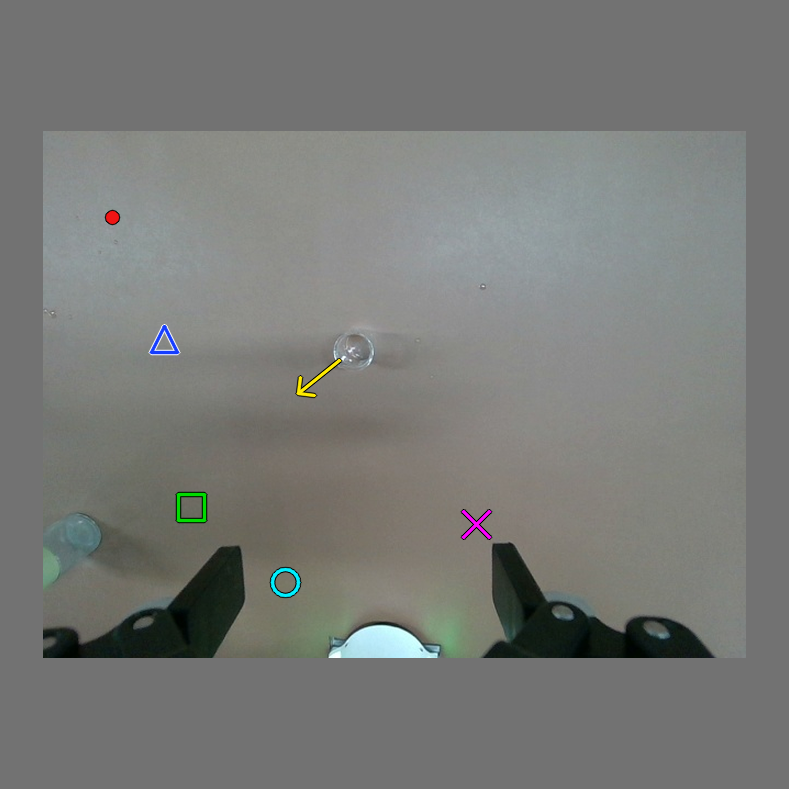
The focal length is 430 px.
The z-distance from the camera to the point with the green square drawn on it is 675 mm.
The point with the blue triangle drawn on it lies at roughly 609 mm from the camera.
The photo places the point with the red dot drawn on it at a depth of 572 mm.
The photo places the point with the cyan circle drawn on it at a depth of 700 mm.
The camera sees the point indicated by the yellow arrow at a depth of 617 mm.
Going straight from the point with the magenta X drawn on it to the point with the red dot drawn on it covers 677 mm.
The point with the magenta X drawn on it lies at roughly 651 mm from the camera.
